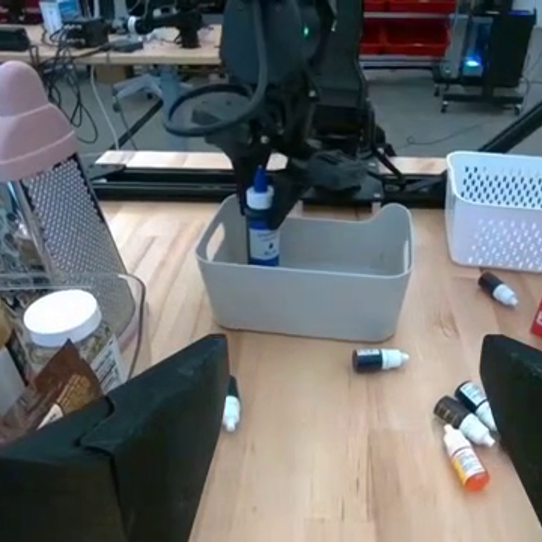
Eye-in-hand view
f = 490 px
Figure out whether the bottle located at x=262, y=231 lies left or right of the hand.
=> Left!
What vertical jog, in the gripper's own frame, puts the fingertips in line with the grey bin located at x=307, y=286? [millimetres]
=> It's 94 millimetres down in the gripper's frame.
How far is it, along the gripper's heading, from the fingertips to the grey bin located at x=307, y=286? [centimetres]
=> I'd say 28.6 centimetres.
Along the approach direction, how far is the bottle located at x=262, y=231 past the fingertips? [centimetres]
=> 35.5 centimetres from the fingertips.
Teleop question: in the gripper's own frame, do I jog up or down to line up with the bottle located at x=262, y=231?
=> You'd move down.
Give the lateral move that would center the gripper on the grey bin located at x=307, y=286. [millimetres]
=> Best guess: 17 millimetres left.
